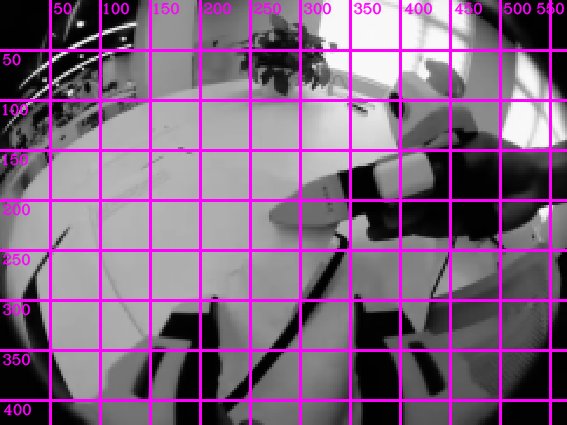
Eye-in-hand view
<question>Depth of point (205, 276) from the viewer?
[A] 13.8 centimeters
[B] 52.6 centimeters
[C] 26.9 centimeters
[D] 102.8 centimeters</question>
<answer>[A] 13.8 centimeters</answer>
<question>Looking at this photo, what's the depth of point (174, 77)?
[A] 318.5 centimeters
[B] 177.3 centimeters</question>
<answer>[B] 177.3 centimeters</answer>
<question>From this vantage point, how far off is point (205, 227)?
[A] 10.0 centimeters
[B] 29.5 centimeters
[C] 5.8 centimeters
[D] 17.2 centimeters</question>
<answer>[D] 17.2 centimeters</answer>
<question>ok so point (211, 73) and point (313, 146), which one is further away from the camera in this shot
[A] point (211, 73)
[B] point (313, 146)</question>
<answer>[A] point (211, 73)</answer>
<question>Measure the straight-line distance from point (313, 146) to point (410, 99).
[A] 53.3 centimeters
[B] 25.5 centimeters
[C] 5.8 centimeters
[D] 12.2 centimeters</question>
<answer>[B] 25.5 centimeters</answer>
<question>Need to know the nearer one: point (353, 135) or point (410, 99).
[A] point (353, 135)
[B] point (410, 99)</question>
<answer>[B] point (410, 99)</answer>
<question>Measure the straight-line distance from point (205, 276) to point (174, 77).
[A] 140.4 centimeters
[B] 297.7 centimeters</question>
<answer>[B] 297.7 centimeters</answer>
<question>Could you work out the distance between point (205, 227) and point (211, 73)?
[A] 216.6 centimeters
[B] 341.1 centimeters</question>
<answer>[B] 341.1 centimeters</answer>
